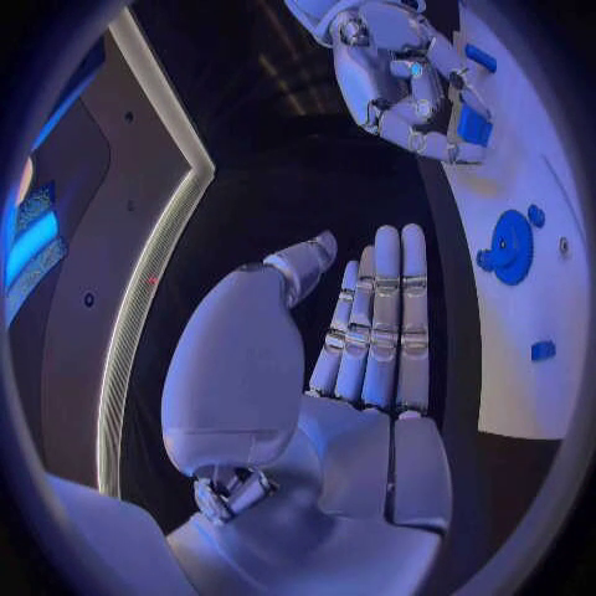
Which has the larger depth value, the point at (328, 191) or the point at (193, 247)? The point at (193, 247).
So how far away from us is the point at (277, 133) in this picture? 111.6 centimetres.
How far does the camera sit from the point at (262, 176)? 106.9 centimetres.
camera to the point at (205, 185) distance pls 126.3 centimetres.
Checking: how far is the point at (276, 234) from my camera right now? 84.6 centimetres.
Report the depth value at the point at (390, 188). 71.1 centimetres.
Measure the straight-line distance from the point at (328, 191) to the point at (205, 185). 115.6 centimetres.
